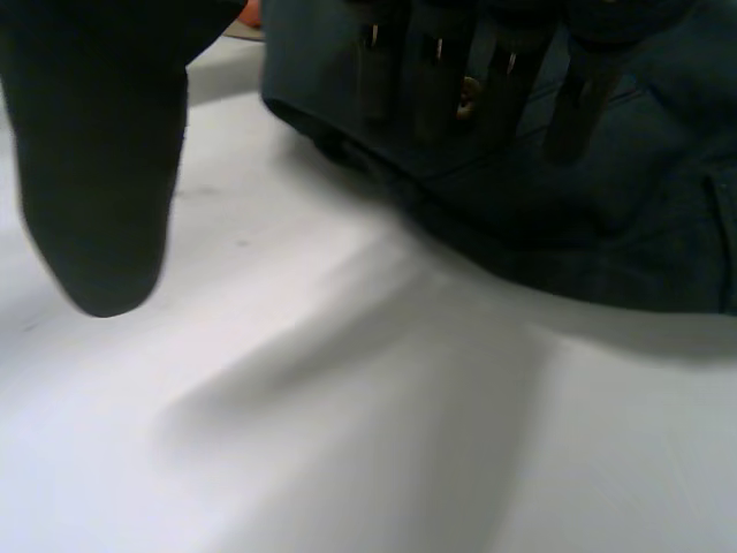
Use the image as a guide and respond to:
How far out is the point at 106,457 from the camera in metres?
0.176

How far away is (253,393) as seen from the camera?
0.632 feet

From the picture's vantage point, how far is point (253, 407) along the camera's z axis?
189mm

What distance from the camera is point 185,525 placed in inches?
6.37

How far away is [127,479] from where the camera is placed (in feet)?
0.563

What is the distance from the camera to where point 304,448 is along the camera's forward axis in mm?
179
